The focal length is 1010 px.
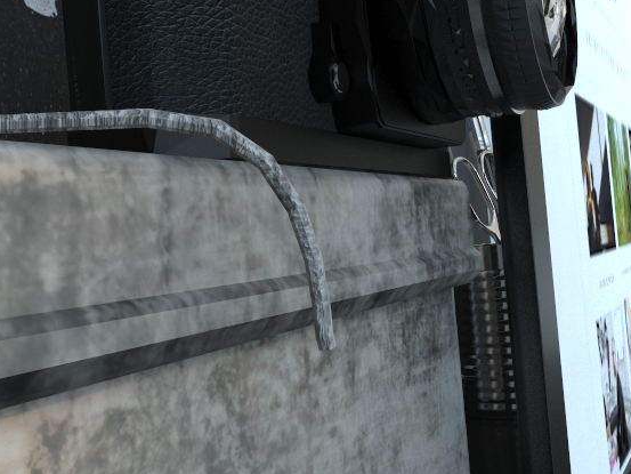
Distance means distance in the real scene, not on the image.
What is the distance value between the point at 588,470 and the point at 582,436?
1 cm

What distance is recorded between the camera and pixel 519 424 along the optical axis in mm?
255

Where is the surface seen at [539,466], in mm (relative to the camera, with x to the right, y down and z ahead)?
(56, 57, 251)

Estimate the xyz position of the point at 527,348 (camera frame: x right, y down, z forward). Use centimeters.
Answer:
(5, 3, 25)

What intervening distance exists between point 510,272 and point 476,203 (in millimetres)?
1444

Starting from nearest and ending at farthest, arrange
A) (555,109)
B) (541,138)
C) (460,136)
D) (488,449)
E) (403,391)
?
(403,391) → (460,136) → (541,138) → (555,109) → (488,449)

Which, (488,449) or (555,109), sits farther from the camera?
(488,449)

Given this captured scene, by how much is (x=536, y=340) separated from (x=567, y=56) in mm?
76

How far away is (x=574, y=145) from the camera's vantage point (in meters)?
0.34

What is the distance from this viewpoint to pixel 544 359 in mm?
250

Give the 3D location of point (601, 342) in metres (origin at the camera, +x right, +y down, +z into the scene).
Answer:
(0.10, 0.04, 0.35)

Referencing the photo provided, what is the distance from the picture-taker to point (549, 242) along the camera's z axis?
10.6 inches

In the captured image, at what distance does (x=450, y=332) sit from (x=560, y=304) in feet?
0.22

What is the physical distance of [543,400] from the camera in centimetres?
25

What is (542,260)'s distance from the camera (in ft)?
0.85

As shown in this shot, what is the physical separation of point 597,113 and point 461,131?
19cm

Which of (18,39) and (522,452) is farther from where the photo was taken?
(18,39)

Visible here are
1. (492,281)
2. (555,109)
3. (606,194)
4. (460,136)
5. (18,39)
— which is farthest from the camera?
(492,281)

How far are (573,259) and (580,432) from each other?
53 millimetres

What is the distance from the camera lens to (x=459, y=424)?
0.24 metres

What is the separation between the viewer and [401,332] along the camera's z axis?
0.20 m

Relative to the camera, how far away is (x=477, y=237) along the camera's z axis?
1679 millimetres
